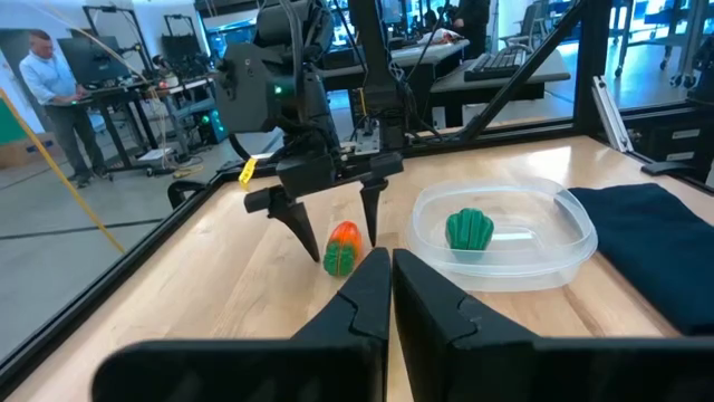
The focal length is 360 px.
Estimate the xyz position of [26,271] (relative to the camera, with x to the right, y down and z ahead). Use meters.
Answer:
(-2.141, 0.435, 2.292)

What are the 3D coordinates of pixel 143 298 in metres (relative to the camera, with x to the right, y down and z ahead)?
(-0.252, 0.110, 0.416)

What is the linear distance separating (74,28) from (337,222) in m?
4.60

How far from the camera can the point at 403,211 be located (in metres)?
0.51

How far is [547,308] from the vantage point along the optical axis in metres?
0.30

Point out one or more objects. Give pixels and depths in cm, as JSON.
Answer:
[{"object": "carrot", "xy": [343, 248], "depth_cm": 38.9}]

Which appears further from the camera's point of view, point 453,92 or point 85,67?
point 85,67

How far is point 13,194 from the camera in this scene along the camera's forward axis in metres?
4.03

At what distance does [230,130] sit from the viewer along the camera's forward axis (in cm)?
32.2

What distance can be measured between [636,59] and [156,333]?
5227 millimetres

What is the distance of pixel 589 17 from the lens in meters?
0.59

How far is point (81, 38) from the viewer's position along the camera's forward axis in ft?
11.45

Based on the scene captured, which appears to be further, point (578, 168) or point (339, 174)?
point (578, 168)

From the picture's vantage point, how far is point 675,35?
3359mm

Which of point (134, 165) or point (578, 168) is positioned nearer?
point (578, 168)

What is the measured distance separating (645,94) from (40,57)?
5.39 m

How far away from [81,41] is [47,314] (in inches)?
115.16

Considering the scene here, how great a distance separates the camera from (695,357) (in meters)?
0.04
